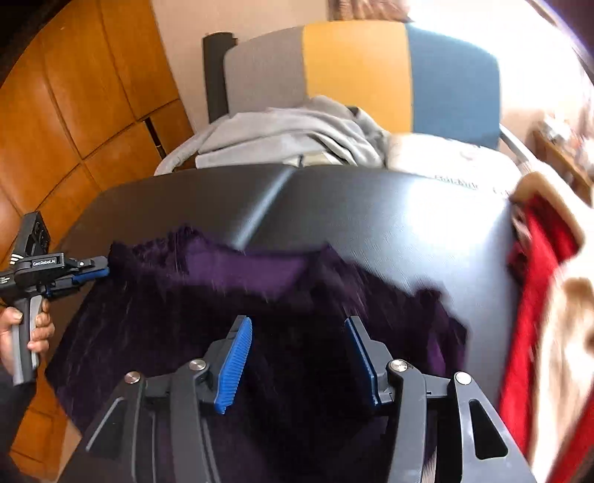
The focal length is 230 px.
- depth at the dark padded table at x=371, y=207 (mm): 284
- lens-to-spot at pixel x=210, y=272 distance (mm): 233
- measured depth of the purple sweater at x=237, y=297 (mm): 196
- sensor-to-spot at pixel x=192, y=267 distance (mm): 239
- closest between the spot at pixel x=189, y=166 and the spot at pixel x=229, y=377: spot at pixel x=229, y=377
